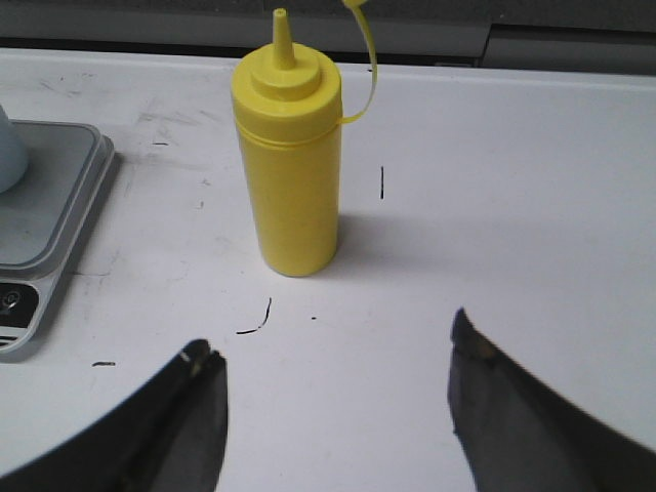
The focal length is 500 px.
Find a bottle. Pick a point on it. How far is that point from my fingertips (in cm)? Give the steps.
Where the fingertips would meet: at (337, 372), depth ≈ 11.7 cm
Bottle: at (285, 82), depth ≈ 25.7 cm
Ahead = object depth - fingertip depth = 25.7 - 11.7 = 14.0 cm
Right of the fingertips ≈ -2.3 cm
Down from the fingertips ≈ -10.9 cm
Distance = √(ahead² + right² + down²) = √(14.0² + (-2.3)² + (-10.9)²) = 17.9 cm
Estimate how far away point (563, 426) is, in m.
0.074
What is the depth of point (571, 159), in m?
0.460
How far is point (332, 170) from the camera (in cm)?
30.6
